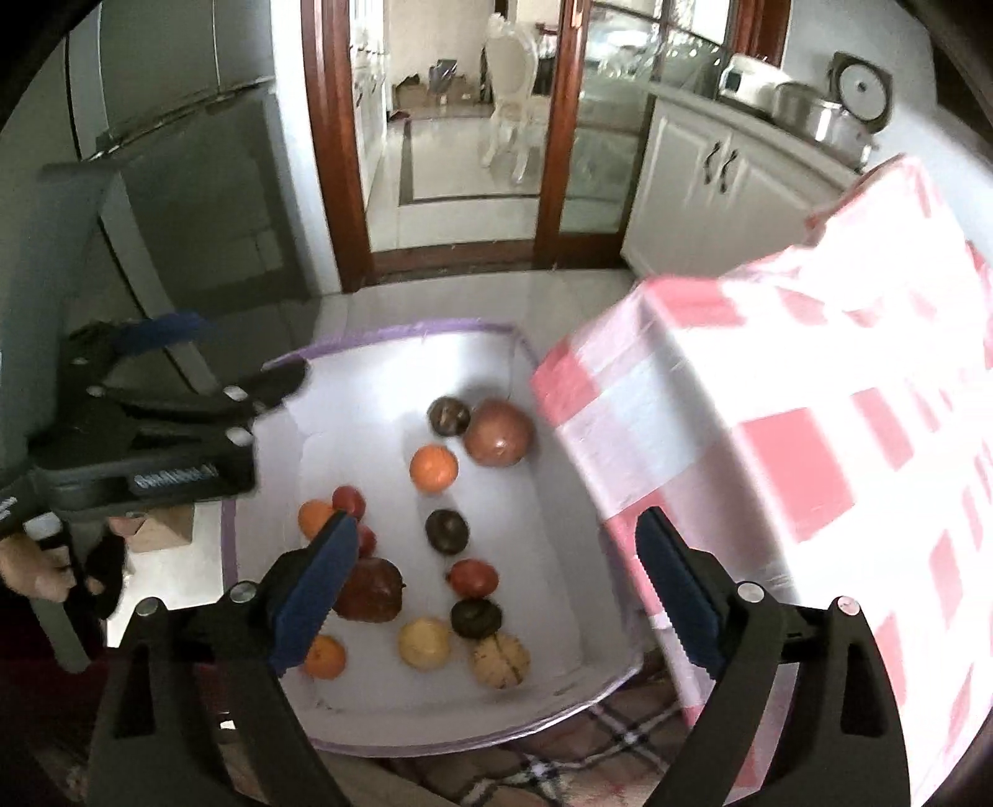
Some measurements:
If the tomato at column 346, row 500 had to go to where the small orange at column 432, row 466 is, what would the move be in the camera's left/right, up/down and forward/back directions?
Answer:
Right: 3 in, then up: 1 in, then forward: 1 in
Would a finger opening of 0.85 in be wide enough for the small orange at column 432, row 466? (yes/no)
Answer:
No
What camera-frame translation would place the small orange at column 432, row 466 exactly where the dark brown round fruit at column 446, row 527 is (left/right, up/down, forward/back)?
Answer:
Right: 1 in, then down: 2 in, then back: 1 in
